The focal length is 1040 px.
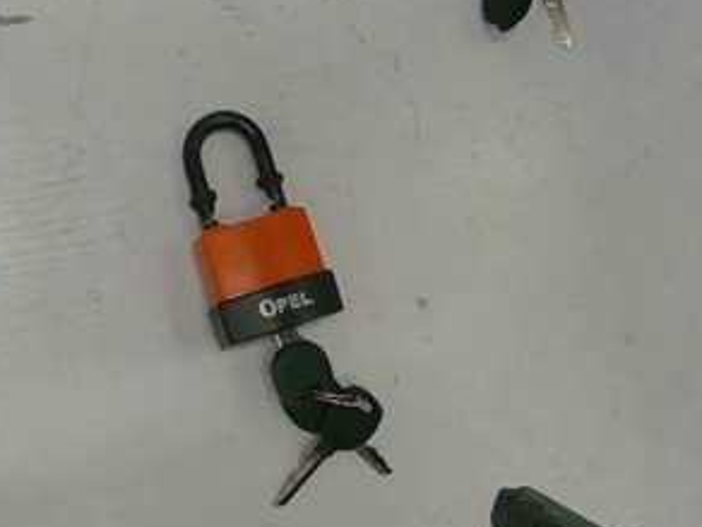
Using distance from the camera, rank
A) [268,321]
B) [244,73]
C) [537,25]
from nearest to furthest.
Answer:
[268,321] < [244,73] < [537,25]

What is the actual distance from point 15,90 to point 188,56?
0.065 metres

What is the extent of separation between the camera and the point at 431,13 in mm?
430

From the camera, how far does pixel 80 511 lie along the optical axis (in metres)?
0.359

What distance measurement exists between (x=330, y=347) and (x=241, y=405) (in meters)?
0.042

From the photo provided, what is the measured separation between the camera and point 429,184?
1.385 ft

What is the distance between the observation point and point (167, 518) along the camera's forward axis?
370 mm

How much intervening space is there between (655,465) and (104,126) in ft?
0.866

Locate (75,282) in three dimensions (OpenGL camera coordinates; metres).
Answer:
(-0.099, -0.007, -0.368)

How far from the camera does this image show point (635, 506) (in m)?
0.442

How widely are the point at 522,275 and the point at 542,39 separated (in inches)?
3.78

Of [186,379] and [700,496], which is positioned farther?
[700,496]

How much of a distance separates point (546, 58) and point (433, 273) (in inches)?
3.99

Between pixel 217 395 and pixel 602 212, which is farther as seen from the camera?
pixel 602 212

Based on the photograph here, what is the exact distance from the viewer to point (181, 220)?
1.261 ft

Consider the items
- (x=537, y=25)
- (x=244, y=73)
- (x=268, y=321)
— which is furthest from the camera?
(x=537, y=25)

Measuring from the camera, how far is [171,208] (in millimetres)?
384

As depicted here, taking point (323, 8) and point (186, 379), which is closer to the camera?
point (186, 379)

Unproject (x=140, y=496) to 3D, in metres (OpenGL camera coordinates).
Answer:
(-0.077, -0.085, -0.368)

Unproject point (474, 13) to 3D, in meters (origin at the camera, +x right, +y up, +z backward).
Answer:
(0.047, 0.098, -0.437)

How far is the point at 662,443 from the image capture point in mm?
450

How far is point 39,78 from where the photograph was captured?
0.371 m

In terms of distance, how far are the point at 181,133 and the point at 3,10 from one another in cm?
7.6
